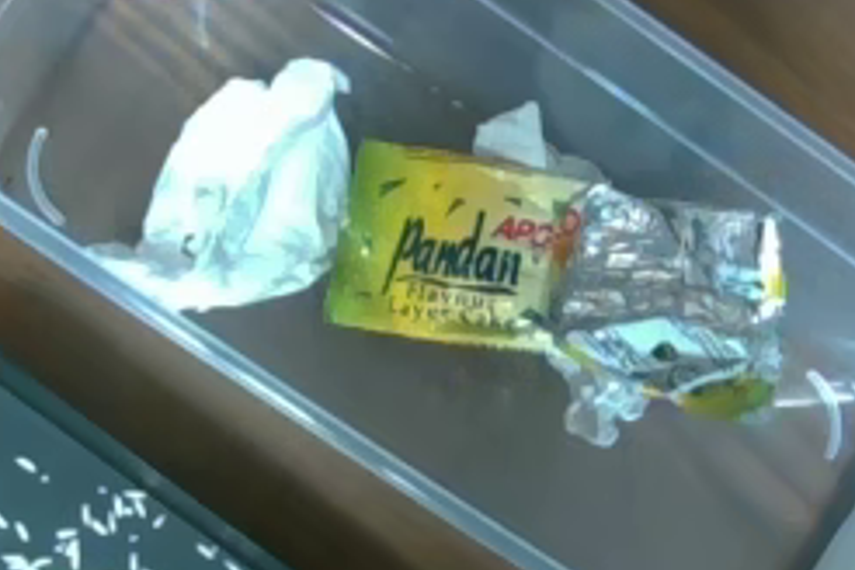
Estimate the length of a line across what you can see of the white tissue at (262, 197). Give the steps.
True span ≈ 5.6 cm
Opposite edges: (180, 136), (333, 251)
Span in the image = √((333 - 180)² + (251 - 136)²) = 191 px
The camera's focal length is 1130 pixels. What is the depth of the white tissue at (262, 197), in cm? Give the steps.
Depth = focal length · true span / span in the image = 1130 · 5.6 / 191 = 33.1 cm
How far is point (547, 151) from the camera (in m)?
0.32
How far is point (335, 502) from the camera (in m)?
0.36
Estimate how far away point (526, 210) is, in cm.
32.5
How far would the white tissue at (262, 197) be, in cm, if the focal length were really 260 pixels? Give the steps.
Depth = focal length · true span / span in the image = 260 · 5.6 / 191 = 7.6 cm
